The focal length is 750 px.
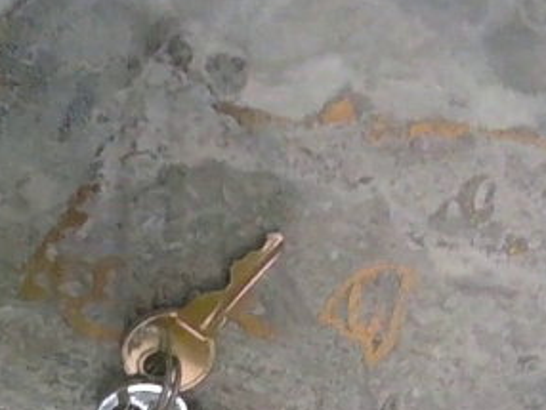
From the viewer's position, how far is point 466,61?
107 mm

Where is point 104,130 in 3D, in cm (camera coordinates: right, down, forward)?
(-2.2, -1.0, 9.9)

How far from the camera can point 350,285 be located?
114mm

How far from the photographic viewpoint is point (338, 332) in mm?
116

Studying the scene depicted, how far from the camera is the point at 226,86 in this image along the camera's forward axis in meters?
0.10

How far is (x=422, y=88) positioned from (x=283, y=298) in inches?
1.38

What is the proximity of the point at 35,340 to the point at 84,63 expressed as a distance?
0.04 metres

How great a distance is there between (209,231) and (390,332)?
0.110 ft

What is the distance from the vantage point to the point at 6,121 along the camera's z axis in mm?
96

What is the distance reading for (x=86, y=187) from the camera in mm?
101

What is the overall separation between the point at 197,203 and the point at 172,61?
0.02m

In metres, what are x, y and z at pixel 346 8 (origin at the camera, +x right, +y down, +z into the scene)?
(0.009, -0.025, 0.101)

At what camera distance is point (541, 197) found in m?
0.12

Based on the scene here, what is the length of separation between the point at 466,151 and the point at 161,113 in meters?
0.04

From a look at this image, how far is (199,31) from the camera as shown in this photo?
9.8 centimetres

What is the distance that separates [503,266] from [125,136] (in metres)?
0.06

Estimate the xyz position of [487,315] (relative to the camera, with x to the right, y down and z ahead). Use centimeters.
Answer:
(3.3, 1.7, 12.1)

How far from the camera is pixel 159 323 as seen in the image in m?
0.11
